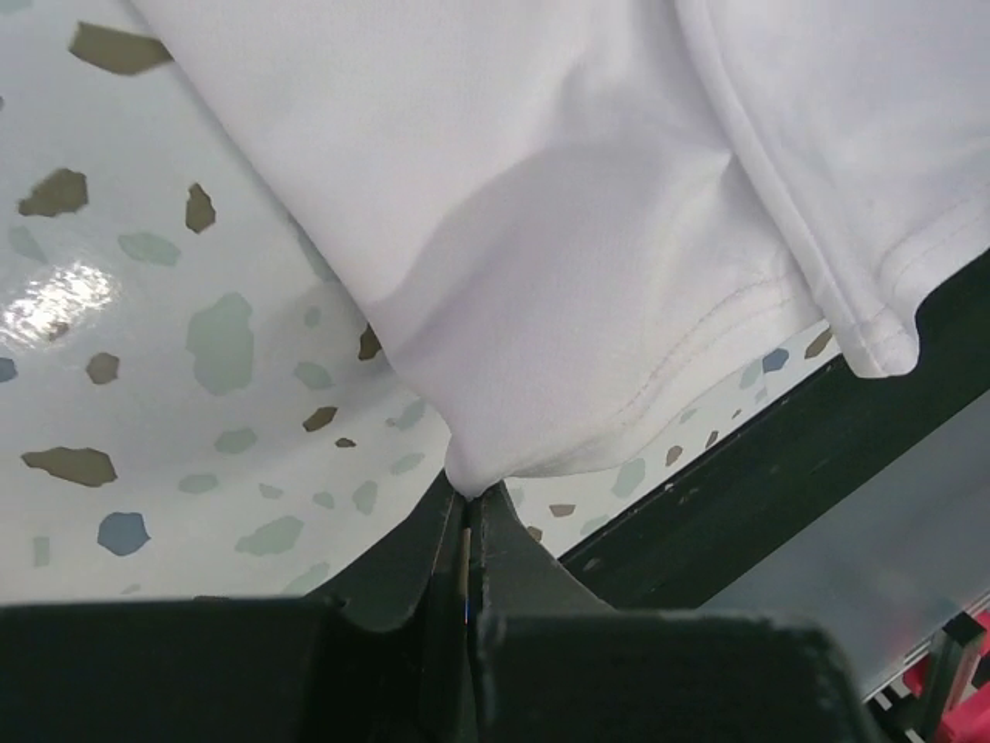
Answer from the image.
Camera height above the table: 5.6 inches
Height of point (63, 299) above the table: 0.0 inches
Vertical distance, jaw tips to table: 1.6 inches
